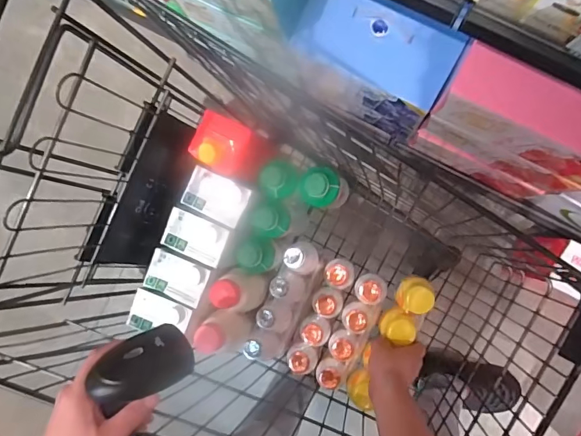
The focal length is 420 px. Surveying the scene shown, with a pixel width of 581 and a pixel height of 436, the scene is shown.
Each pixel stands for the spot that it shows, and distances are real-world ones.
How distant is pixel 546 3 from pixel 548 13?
1.3cm

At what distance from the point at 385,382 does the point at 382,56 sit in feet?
1.695

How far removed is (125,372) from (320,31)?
1.997 feet

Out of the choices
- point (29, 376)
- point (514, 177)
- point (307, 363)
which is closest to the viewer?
point (29, 376)

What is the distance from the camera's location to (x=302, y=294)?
67.6cm

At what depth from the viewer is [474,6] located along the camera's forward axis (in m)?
0.430

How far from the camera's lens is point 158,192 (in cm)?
60.9

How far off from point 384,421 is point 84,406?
0.327 metres

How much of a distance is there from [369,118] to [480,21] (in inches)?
20.87

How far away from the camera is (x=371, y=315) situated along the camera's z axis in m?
0.662

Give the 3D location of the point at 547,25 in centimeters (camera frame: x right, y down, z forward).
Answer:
(24.3, -18.1, 40.8)

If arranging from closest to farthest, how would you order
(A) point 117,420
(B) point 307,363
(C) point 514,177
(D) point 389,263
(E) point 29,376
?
(A) point 117,420
(E) point 29,376
(B) point 307,363
(D) point 389,263
(C) point 514,177

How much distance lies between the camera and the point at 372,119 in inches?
38.13

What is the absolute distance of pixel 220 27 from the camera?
0.848m

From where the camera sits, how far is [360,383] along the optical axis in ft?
2.097

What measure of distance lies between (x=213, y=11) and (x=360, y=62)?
11.98 inches

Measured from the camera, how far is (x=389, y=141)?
3.340 ft

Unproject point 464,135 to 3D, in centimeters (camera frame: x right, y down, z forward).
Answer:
(29.5, -13.8, 72.0)

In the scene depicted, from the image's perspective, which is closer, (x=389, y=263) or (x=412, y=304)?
(x=412, y=304)

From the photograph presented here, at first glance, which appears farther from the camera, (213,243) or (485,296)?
(485,296)

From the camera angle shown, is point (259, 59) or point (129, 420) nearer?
point (129, 420)

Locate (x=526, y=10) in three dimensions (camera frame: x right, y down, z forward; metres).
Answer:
(0.221, -0.194, 0.405)

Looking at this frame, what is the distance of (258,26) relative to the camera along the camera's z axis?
74.7 centimetres
